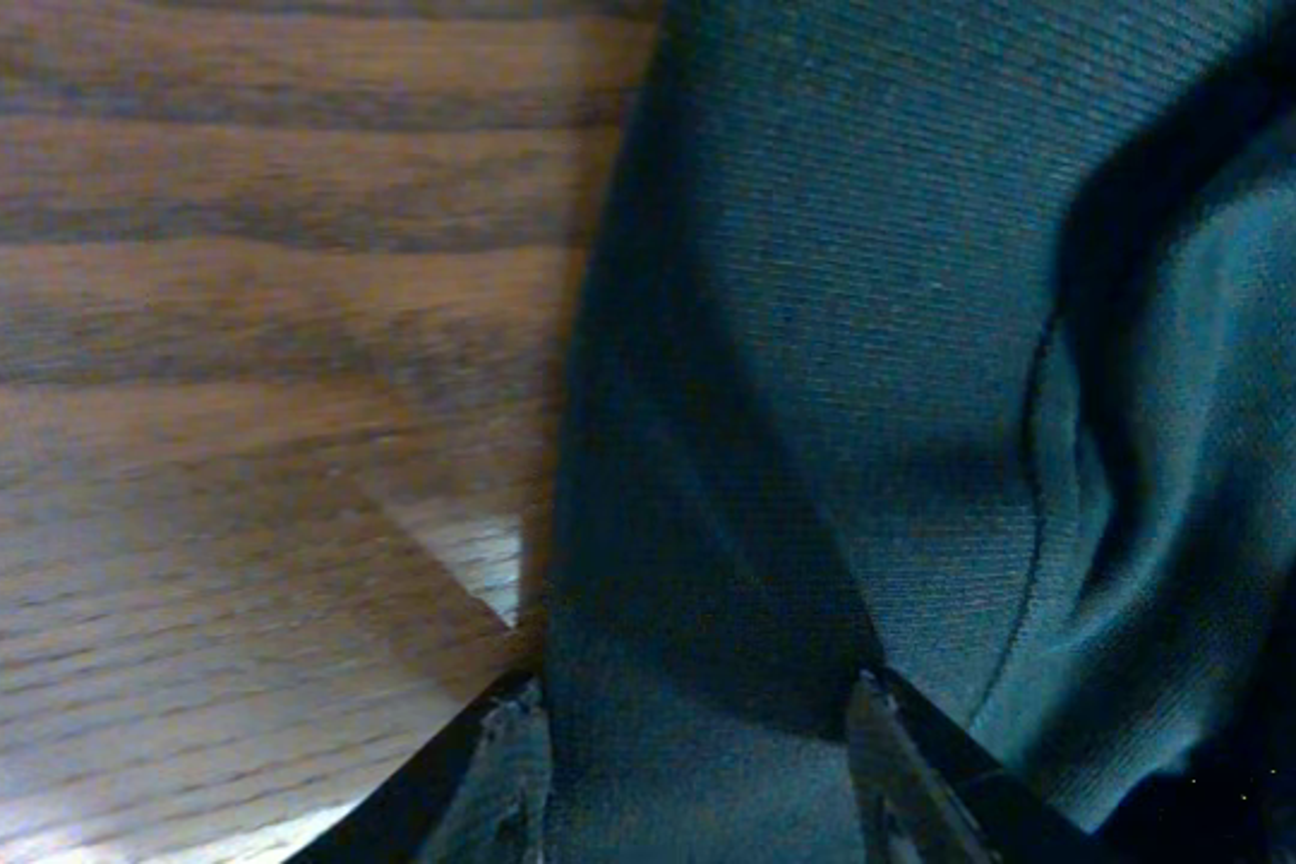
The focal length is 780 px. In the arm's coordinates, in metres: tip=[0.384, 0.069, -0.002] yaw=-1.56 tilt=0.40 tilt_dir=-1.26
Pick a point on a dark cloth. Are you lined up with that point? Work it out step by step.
Dark cloth: pixel (1023, 236)
Spot straight below the gripper: (691, 704)
Gap right in the image ~ 0.039 m
Gap up in the image ~ 0.056 m
Image right, in the arm's axes = (cos(yaw), sin(yaw)) = (cos(-1.56), sin(-1.56)) = (0.011, -1.000)
Image up, in the arm's axes = (-sin(yaw), cos(yaw)) = (1.000, 0.011)
Move = gap right * image right + gap up * image up = 0.039 * (0.011, -1.000) + 0.056 * (1.000, 0.011) = (0.056, -0.038) m
Goal = tip + move = (0.384, 0.069) + (0.056, -0.038) = (0.440, 0.031) m
Length of the move = sqrt(0.056**2 + (-0.038)**2) = 0.068 m
Lined up (within 0.02 m)? 0.068 >= 0.02, so no
